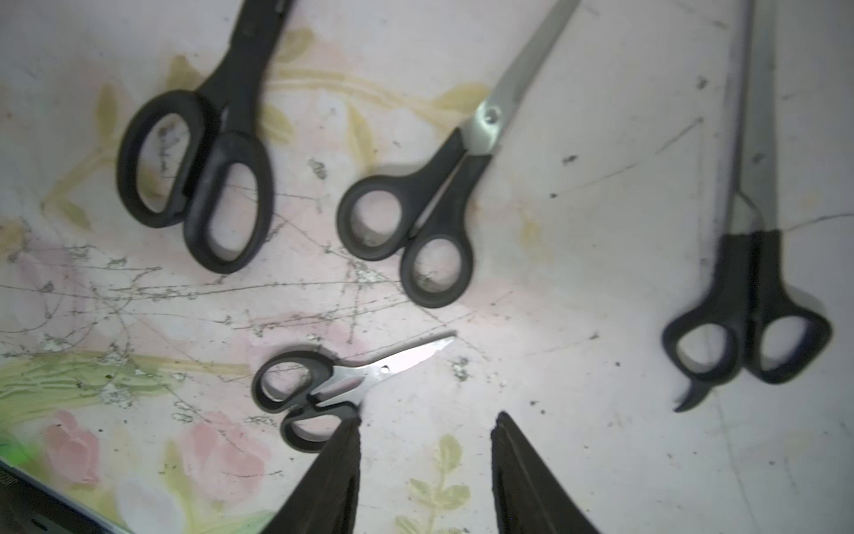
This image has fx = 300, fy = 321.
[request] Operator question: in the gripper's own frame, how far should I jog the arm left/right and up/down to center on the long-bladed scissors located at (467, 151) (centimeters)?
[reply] Right 1.6 cm and up 7.2 cm
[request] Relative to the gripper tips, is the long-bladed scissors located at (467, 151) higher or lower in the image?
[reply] Higher
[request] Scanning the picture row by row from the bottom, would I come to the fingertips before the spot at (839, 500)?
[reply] No
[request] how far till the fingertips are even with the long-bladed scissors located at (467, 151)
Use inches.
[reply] ~2.3 in
